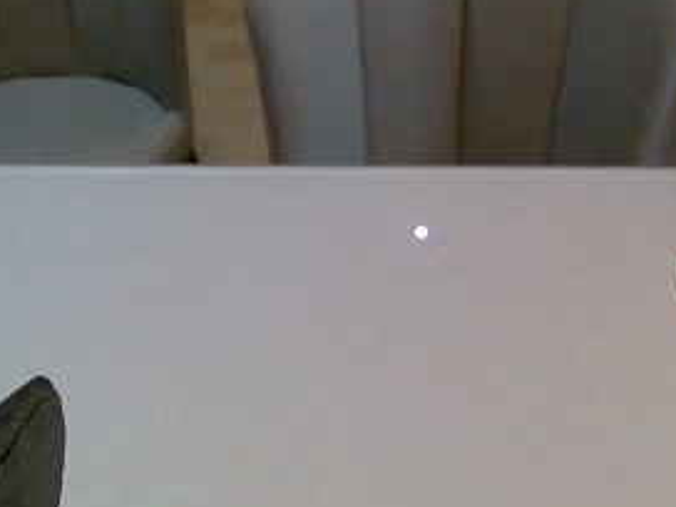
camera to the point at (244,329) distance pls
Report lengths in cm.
Approximately 67.3cm
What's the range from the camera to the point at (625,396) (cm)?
Approximately 60.2cm
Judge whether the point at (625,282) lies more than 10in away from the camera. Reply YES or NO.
YES
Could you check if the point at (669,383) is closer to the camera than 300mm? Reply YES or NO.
NO
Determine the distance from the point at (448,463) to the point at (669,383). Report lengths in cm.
Approximately 15.5cm
